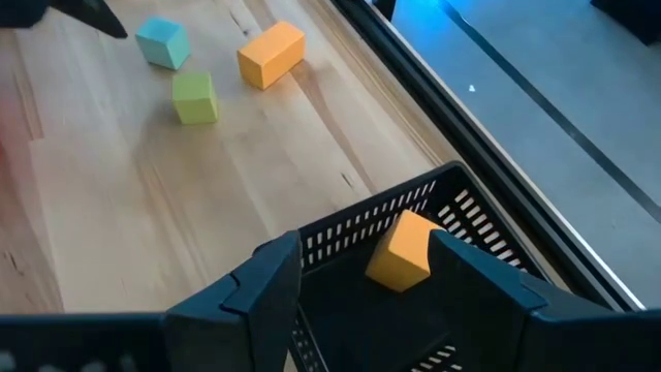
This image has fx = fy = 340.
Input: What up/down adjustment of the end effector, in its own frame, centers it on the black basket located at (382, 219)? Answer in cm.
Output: 5.0cm down
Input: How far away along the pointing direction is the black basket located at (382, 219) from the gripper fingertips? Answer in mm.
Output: ~121mm
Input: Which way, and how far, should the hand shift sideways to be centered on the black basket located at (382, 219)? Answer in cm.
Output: 2.2cm to the right
